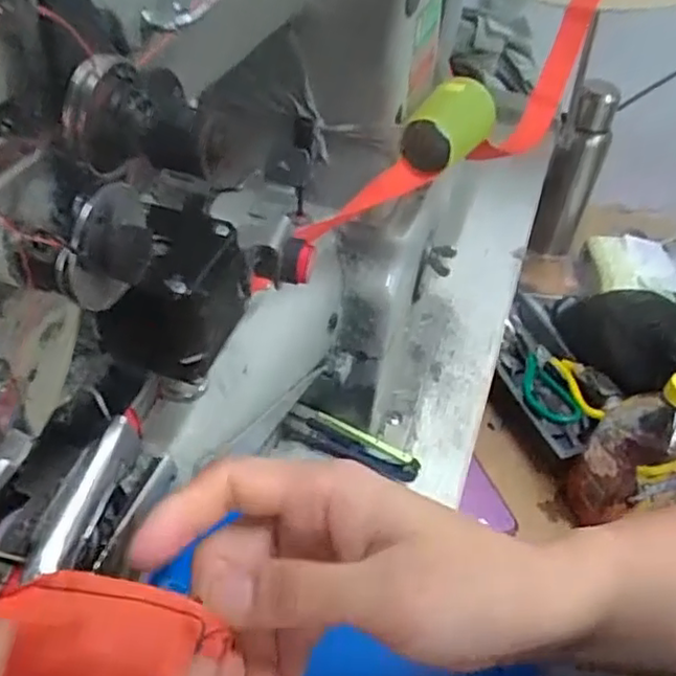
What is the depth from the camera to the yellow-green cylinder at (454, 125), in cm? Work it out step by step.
Opposite edges: (409, 165), (486, 88)
Actual size across the view ≈ 6.4 cm
Size in the image = √((486 - 409)² + (165 - 88)²) = 109 px
Focal length ≈ 690 px
Depth = focal length × actual size / size in the image = 690 × 6.4 / 109 = 40.5 cm
